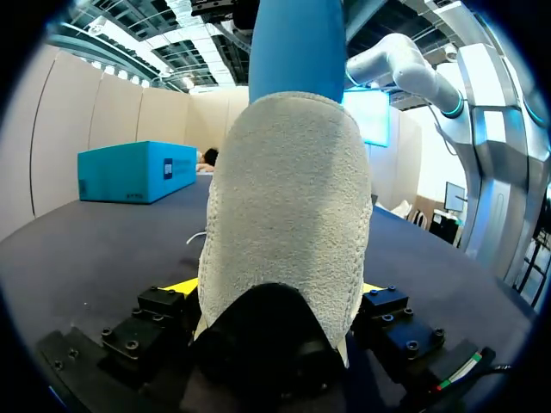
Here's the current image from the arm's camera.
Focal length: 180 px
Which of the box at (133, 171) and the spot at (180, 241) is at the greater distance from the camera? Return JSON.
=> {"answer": "box at (133, 171)"}
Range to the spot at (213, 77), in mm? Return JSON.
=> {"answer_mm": 3880}
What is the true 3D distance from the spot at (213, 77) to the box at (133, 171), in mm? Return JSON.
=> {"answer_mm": 5301}
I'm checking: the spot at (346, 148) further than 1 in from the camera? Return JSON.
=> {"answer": true}
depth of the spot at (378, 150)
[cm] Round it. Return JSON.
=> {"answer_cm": 198}
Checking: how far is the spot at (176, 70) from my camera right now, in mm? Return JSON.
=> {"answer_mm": 3299}
